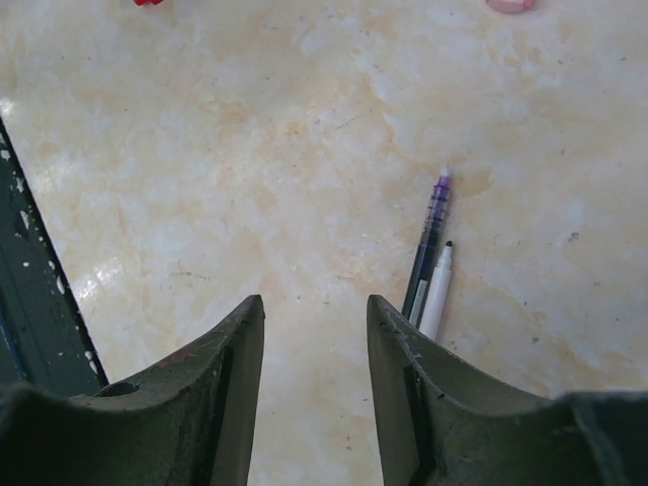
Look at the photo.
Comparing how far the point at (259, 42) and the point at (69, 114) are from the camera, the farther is the point at (69, 114).
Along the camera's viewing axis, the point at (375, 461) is 24.5 cm out.
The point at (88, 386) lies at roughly 31.2 cm from the camera.
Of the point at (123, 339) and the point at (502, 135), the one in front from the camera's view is the point at (502, 135).
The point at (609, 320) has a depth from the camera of 21.3 cm.
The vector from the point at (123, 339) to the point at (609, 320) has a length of 29.9 cm.
